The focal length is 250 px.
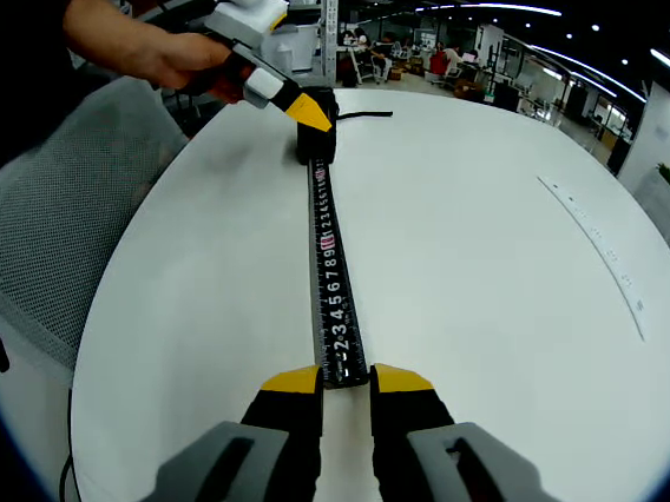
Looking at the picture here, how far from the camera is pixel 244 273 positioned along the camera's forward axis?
17.7 centimetres

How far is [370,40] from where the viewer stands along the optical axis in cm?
338.0

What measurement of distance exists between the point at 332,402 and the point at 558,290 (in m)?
0.211

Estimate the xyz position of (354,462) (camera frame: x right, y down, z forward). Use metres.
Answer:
(0.008, 0.110, 0.094)

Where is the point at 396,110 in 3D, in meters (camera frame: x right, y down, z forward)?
(0.121, -0.284, 0.435)

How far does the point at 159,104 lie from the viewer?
0.298 metres

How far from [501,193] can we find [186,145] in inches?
19.23

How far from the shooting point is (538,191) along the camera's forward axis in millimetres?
258

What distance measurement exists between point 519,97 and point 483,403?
5486 millimetres

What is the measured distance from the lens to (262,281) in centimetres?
17.2

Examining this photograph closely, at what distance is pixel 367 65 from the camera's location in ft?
10.944

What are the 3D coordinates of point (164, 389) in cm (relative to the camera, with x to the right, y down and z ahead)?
(-11.1, 8.9, 11.5)

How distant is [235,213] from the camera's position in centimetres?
22.2

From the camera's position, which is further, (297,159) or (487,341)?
(297,159)

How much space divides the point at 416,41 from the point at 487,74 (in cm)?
176.4

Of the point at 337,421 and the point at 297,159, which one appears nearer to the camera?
the point at 337,421

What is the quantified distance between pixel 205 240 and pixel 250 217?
0.047m

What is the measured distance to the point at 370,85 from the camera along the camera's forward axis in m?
3.372

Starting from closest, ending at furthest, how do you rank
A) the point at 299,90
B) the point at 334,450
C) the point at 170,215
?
the point at 334,450
the point at 299,90
the point at 170,215

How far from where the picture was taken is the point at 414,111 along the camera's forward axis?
1.431 feet

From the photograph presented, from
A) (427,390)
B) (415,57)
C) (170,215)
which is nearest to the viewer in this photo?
(427,390)

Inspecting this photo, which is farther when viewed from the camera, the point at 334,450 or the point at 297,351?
the point at 297,351

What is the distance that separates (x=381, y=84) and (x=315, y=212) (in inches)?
170.09
